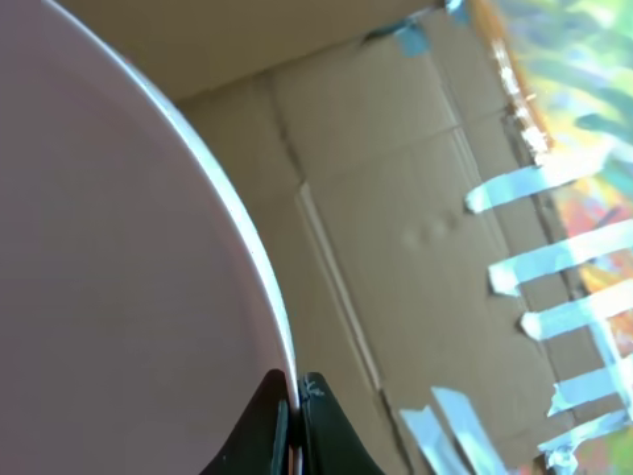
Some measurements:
How much extra distance from the camera does the spot at pixel column 392, row 286 have compared with the spot at pixel column 241, row 19?
1. 4.8 cm
2. 9.3 cm
3. 17.9 cm
-> 3. 17.9 cm
What distance is the spot at pixel column 431, row 107 from the camera at?
1. 26.5 cm
2. 45.3 cm
3. 15.5 cm
4. 77.5 cm
-> 4. 77.5 cm
how far away is the spot at pixel column 392, row 286 from the spot at pixel column 281, row 127
1. 33.4 cm
2. 52.7 cm
-> 1. 33.4 cm
